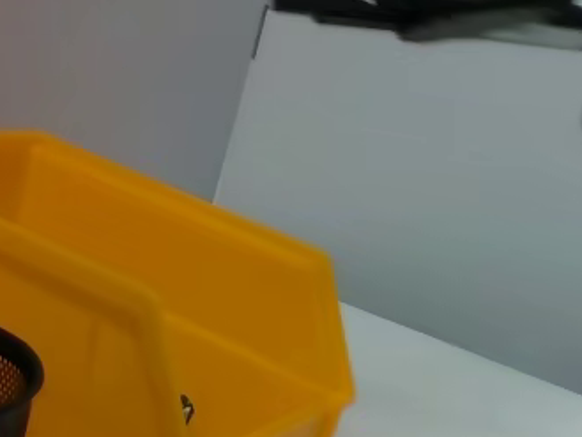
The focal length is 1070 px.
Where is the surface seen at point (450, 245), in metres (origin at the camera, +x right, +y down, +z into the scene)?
(0.132, 0.022, 0.885)

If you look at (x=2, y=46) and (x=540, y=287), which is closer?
(x=2, y=46)

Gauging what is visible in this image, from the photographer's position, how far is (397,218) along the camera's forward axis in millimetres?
887

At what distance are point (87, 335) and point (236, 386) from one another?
0.13m

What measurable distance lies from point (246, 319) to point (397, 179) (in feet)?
1.26

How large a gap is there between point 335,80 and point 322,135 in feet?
0.15

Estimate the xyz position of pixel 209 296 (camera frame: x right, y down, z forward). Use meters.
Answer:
(-0.040, 0.038, 0.532)

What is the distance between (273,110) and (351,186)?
88mm

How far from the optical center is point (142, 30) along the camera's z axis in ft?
2.33

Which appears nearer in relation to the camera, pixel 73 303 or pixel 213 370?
pixel 73 303

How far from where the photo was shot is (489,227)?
0.88 metres

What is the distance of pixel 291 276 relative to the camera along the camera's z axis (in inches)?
20.11

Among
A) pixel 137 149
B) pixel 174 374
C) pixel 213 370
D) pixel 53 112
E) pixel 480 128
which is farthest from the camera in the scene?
pixel 480 128

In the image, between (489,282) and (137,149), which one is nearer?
(137,149)

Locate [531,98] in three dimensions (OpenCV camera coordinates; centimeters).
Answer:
(19.1, -9.6, 85.6)

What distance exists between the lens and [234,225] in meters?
0.53

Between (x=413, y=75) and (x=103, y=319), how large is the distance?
0.51m

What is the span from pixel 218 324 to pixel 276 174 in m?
0.38

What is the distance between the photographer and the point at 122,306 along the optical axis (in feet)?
1.31

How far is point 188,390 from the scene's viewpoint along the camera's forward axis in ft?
1.75

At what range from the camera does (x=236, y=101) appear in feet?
2.90

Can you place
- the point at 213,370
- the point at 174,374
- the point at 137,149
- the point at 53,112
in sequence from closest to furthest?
the point at 174,374, the point at 213,370, the point at 53,112, the point at 137,149

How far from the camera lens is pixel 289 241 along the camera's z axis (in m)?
0.52
